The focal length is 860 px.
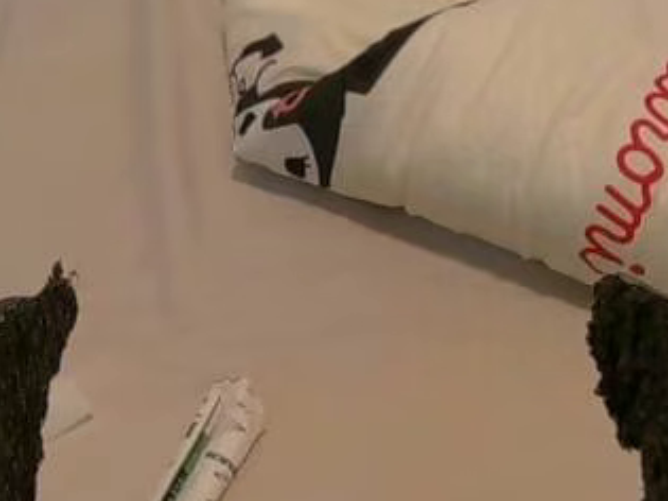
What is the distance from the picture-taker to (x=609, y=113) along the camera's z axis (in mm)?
409

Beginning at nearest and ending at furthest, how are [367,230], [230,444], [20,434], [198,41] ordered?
[20,434]
[230,444]
[367,230]
[198,41]

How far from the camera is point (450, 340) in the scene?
17.26 inches

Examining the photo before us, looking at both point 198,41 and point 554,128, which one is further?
point 198,41

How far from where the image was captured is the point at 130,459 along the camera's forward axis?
396 millimetres

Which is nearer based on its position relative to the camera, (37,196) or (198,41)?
(37,196)

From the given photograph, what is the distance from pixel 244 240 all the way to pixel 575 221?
18.1 centimetres

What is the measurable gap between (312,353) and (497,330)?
3.68 inches

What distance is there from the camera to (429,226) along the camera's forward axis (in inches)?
19.30

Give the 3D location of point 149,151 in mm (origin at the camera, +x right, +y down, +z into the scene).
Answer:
(-121, -64, 548)

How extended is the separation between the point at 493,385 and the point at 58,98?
365 millimetres

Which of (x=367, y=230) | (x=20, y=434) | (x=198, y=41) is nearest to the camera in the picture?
(x=20, y=434)

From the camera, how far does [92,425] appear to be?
1.337 feet

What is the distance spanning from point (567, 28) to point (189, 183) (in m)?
0.234

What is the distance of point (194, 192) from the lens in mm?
520

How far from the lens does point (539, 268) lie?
466 millimetres

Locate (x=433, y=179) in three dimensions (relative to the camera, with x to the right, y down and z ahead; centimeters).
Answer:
(4.9, -3.6, 44.1)

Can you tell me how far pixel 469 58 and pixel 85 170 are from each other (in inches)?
10.00

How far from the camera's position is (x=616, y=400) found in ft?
0.353

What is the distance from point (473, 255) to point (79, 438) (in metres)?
0.228

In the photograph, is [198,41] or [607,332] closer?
[607,332]

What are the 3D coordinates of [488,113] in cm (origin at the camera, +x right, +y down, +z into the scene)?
(7.4, -6.6, 42.2)

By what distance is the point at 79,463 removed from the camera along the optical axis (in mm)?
394
